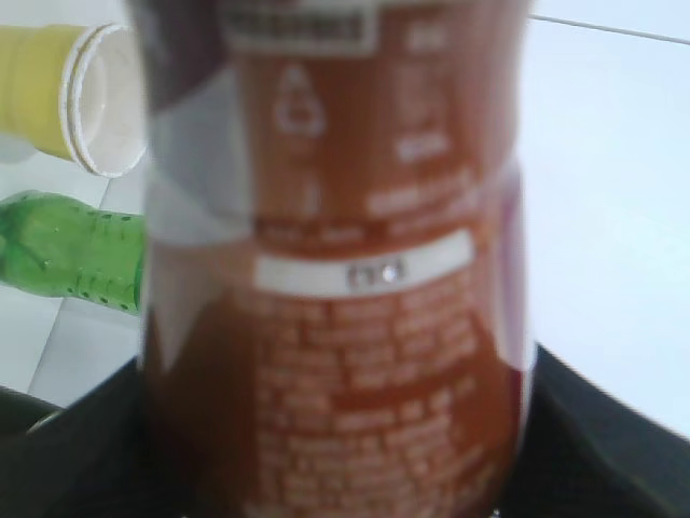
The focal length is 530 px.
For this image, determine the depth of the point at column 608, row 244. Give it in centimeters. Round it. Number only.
45
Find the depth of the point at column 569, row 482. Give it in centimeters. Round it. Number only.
7
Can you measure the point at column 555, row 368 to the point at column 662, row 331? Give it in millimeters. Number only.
431
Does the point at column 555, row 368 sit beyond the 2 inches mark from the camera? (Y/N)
Y
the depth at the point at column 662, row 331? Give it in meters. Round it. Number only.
0.45
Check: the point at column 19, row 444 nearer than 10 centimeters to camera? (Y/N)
Y
